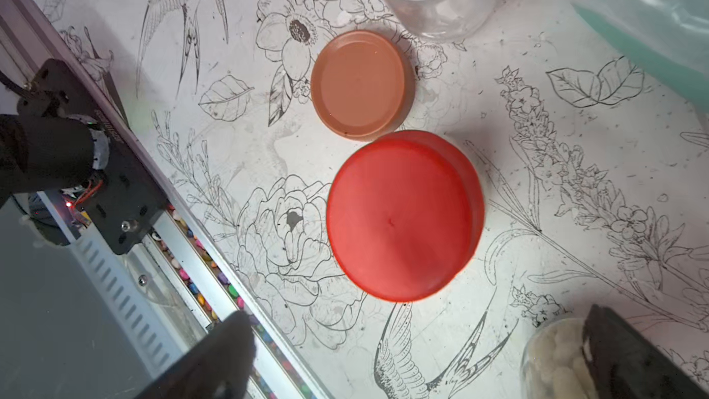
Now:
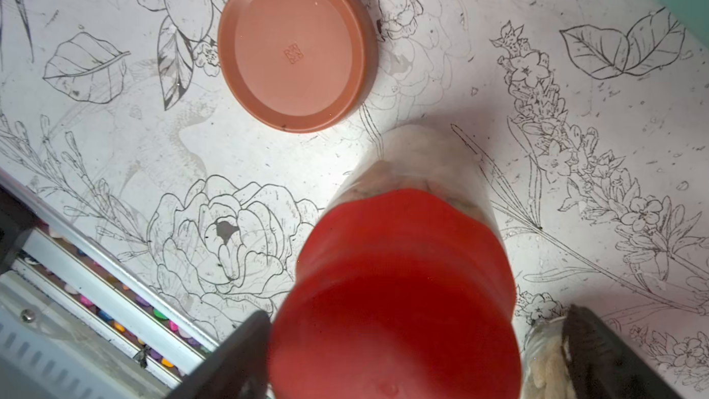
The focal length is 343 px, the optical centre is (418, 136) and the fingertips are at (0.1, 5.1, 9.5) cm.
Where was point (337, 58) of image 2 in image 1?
[386, 88]
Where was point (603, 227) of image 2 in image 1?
[595, 233]
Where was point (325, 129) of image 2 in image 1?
[372, 138]
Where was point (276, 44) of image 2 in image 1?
[347, 78]
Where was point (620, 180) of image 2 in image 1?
[606, 190]
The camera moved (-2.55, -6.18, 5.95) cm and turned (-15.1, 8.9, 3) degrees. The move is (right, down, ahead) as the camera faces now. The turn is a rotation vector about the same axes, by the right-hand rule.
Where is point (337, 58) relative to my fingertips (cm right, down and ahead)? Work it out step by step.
Same point in image 1: (386, 88)
Lens distortion: small
Without the rotation = (386, 88) rotated by (15.1, -8.9, -3) degrees = (321, -10)
Parallax in y = -10 - 58 = -68 px
Pixels from centre = -10 - 136 = -146 px
Depth = (focal length * move down - pixels from centre * move ahead) / parallax = (343 * (-6.18) - (-146) * 5.95) / (-68) = (-2119.74 - (-868.7)) / (-68) = -1251.04 / (-68) = 18.4 cm
Right of the camera: about -4.3 cm
Down from the camera: about -3.9 cm
From the fingertips = (right, down, depth) - fingertips = (-4.3, -3.9, 18.4) - (0.1, 5.1, 9.5) = (-4.4, -9.0, 8.9) cm
Would the fingertips close on that exact spot? no
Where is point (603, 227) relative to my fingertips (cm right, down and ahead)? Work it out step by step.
Same point in image 1: (595, 233)
Lens distortion: small
Without the rotation = (595, 233) rotated by (15.1, -8.9, -3) degrees = (529, 130)
Parallax in y = 130 - 227 = -97 px
Pixels from centre = 130 - 136 = -6 px
Depth = (focal length * move down - pixels from centre * move ahead) / parallax = (343 * (-6.18) - (-6) * 5.95) / (-97) = (-2119.74 - (-35.7)) / (-97) = -2084.04 / (-97) = 21.5 cm
Right of the camera: about 11.6 cm
Down from the camera: about 5.3 cm
From the fingertips = (right, down, depth) - fingertips = (11.6, 5.3, 21.5) - (0.1, 5.1, 9.5) = (11.5, 0.2, 12.0) cm
Would the fingertips close on that exact spot? no
